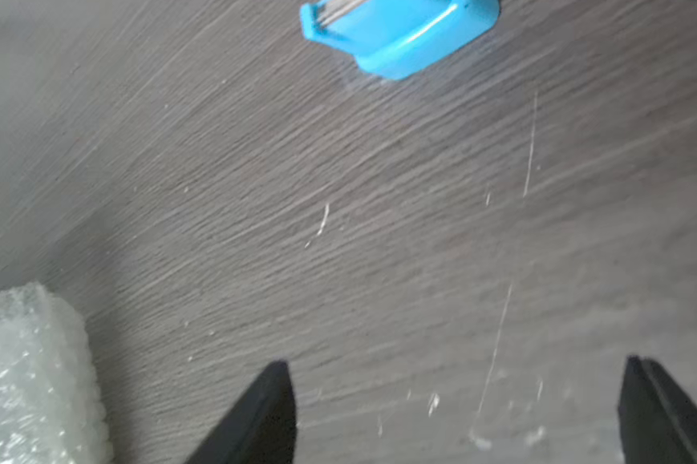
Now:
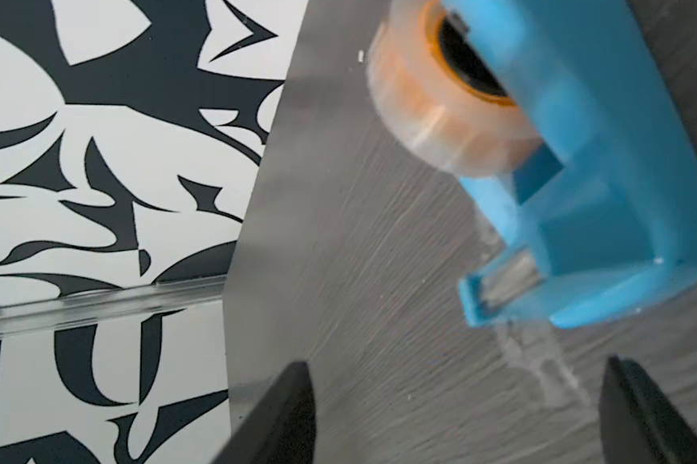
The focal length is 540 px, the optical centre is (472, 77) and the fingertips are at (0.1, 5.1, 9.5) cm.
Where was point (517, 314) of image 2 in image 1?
[343, 41]
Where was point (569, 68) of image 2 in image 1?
out of view
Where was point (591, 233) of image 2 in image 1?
out of view
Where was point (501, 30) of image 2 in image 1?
out of view
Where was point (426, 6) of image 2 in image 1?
out of view
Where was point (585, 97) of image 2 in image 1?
out of view
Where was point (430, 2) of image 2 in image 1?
out of view
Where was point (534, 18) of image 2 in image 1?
out of view
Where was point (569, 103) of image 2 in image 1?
out of view
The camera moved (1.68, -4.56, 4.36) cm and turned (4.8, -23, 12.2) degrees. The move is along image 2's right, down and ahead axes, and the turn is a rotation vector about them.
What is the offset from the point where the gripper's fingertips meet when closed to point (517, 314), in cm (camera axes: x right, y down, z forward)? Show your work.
Same point in image 1: (343, 41)
Lens distortion: small, but non-square pixels can throw off triangulation
Estimated depth ≈ 12.3 cm
Right of the camera ≈ 1.0 cm
Down from the camera ≈ 5.0 cm
Offset = (right, down, depth) - fingertips = (1.0, 5.0, 12.3) - (0.1, 5.1, 9.5) = (0.9, -0.1, 2.8) cm
If I closed now, would that point be between the fingertips? no
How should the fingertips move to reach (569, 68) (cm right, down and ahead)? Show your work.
Same point in image 1: out of view, so can't triangulate
Estimated depth ≈ 11.6 cm
Right of the camera = (x - centre x) × depth / focal length = (569 - 472) × 11.6 / 540 = 2.1 cm
Down from the camera = (y - centre y) × depth / focal length = (68 - 77) × 11.6 / 540 = -0.2 cm
Offset = (right, down, depth) - fingertips = (2.1, -0.2, 11.6) - (0.1, 5.1, 9.5) = (2.0, -5.3, 2.1) cm
If I closed now, would that point be between the fingertips? no
